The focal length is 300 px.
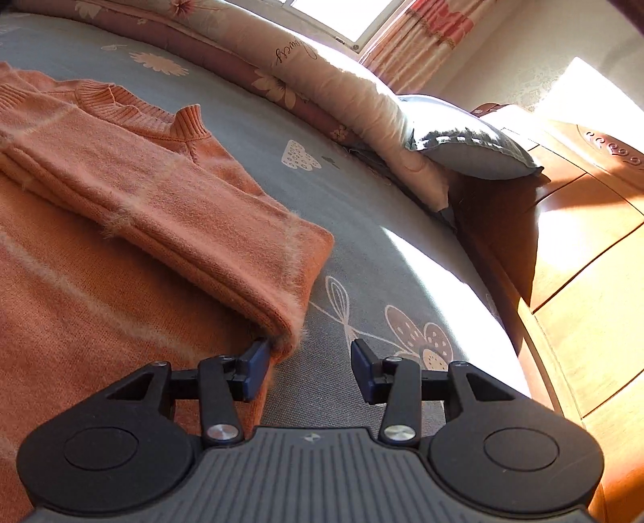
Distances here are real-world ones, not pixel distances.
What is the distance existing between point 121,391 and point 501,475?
0.294ft

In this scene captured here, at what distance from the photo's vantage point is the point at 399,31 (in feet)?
4.940

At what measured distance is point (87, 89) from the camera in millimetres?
230

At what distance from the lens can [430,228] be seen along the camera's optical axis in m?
0.666

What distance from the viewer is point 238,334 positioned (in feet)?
0.540

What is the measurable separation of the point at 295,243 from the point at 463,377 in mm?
185

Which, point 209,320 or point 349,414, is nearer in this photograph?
point 209,320

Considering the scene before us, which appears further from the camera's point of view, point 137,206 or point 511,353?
point 511,353

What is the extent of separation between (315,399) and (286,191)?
24.9cm

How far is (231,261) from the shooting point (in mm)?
178

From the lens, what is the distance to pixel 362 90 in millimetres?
637

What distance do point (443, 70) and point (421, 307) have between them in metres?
2.291

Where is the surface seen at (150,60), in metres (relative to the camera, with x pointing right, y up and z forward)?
(-0.338, 0.454, 0.437)

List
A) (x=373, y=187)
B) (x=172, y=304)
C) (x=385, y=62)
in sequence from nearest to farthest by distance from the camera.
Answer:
(x=172, y=304), (x=373, y=187), (x=385, y=62)

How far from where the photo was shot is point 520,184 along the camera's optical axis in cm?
68.5

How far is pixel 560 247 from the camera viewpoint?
497 millimetres

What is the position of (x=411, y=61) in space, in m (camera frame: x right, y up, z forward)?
(0.709, 1.532, 1.646)

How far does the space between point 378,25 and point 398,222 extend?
2.174 metres

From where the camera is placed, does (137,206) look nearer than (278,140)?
Yes

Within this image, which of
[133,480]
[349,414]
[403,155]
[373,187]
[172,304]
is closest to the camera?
[133,480]

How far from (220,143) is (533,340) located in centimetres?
62.6

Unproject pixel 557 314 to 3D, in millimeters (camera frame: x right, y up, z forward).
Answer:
(489, -75, 445)

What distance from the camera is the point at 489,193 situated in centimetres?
77.5
